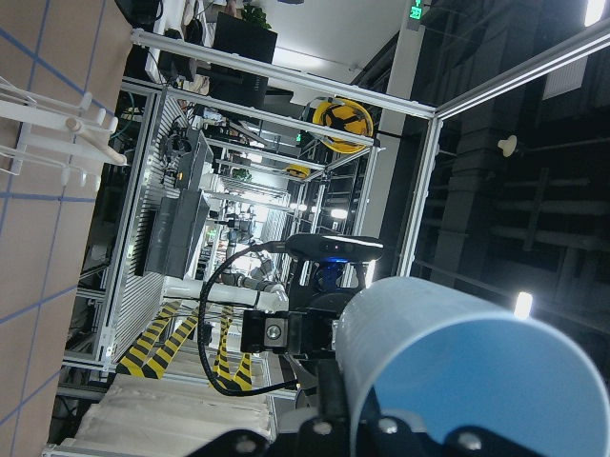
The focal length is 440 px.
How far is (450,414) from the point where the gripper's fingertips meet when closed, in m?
0.052

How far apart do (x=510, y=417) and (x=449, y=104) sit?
1.153m

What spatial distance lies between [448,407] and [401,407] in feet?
0.064

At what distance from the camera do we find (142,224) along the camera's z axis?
1.864 metres

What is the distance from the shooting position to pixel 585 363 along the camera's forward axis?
5.21 inches

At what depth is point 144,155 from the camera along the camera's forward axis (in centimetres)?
175.8

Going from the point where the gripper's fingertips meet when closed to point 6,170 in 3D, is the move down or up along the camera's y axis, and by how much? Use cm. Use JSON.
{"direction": "up", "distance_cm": 15.5}

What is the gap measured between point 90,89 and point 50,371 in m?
0.726

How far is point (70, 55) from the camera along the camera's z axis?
0.871 meters

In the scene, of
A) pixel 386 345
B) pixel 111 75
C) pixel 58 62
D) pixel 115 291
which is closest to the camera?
pixel 386 345

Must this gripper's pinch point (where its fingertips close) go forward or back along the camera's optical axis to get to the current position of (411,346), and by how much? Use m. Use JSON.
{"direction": "forward", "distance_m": 0.037}

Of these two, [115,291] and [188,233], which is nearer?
[115,291]

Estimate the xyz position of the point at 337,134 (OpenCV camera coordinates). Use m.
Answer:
(0.126, -0.398, 1.839)

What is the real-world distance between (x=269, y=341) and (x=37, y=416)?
1136 mm

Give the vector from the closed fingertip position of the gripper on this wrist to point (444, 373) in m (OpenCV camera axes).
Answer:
(0.047, 0.005, 0.030)

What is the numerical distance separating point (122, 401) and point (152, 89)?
6.791ft

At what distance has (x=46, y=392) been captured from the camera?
1138 mm

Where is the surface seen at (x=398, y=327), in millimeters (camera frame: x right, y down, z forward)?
(27, 29, 132)

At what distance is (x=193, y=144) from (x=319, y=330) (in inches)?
83.05

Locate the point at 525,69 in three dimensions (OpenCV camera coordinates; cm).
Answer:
(43.3, -31.9, 87.6)

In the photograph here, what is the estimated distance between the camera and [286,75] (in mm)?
1253

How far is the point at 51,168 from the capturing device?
2.969ft

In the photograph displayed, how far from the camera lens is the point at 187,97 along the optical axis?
1.839m

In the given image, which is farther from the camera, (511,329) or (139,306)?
(139,306)

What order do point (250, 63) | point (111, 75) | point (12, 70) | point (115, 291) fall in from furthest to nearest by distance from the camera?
point (115, 291), point (250, 63), point (111, 75), point (12, 70)

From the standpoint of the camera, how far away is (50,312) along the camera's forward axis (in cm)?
106.3
